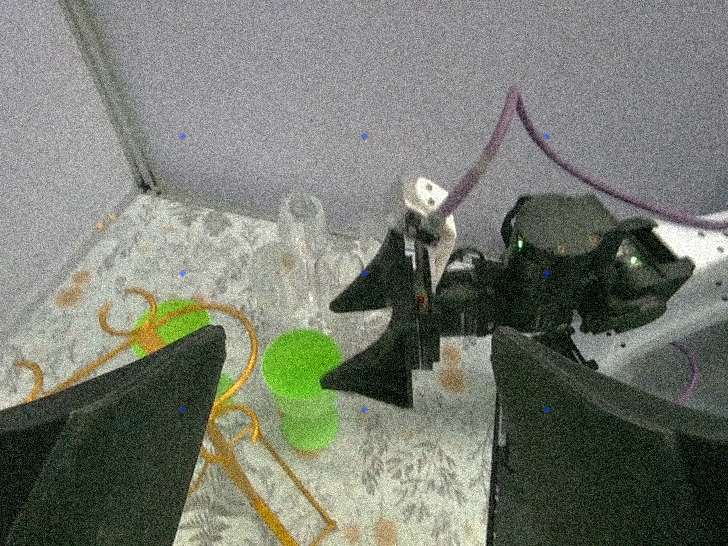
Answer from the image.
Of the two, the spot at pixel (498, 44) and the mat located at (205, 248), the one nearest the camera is the spot at pixel (498, 44).
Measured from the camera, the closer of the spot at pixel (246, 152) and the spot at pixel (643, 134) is the spot at pixel (643, 134).
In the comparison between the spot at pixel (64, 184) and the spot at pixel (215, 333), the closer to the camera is the spot at pixel (215, 333).
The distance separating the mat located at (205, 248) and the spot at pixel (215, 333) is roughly 67.5 cm.
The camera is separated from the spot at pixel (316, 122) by 71.7 cm.
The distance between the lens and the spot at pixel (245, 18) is 61.7 cm.
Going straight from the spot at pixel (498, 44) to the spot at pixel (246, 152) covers 45.9 cm.
